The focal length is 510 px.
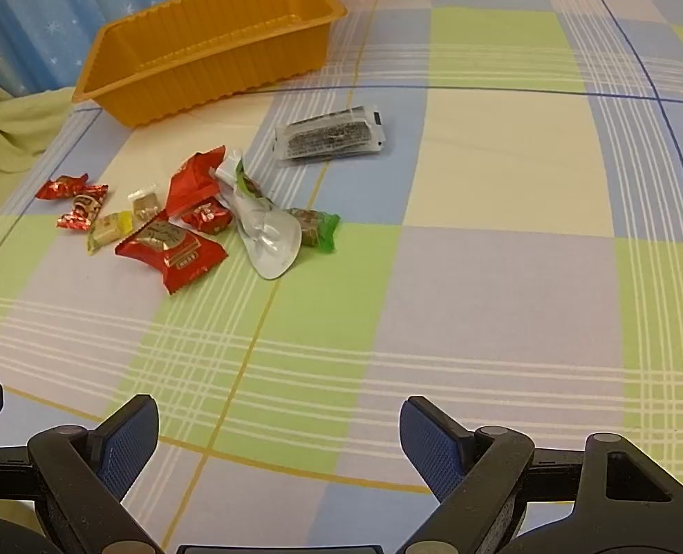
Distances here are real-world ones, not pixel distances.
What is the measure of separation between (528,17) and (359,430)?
495 millimetres

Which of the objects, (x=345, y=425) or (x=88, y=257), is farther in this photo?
(x=88, y=257)

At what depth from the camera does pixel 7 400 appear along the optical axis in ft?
1.019

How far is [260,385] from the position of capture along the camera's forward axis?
0.293 m

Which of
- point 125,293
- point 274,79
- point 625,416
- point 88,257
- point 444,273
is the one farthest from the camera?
point 274,79

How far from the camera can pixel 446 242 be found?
337 mm

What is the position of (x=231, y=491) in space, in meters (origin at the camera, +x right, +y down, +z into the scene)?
(-0.056, 0.114, 0.254)

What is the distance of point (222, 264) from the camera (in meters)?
0.357

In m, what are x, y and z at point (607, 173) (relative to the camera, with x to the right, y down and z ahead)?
(0.204, -0.077, 0.351)

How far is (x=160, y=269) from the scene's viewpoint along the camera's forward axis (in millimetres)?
354

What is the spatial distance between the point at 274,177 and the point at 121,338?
17.3 centimetres

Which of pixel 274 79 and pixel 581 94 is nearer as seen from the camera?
pixel 581 94

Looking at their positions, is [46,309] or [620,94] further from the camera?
[620,94]

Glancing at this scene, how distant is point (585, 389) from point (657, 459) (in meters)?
0.058

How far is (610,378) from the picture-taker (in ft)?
0.845

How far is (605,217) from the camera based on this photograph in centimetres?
32.7

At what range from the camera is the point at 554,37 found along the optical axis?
477mm

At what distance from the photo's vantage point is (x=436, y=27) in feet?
1.711

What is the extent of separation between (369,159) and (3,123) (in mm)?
1184

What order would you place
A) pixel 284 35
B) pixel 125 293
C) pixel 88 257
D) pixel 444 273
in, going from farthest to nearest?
1. pixel 284 35
2. pixel 88 257
3. pixel 125 293
4. pixel 444 273

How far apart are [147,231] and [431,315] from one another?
20.0 centimetres

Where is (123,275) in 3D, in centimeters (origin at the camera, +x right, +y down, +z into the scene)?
(-16.4, -0.1, 36.7)

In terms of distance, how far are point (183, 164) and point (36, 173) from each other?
0.731 ft
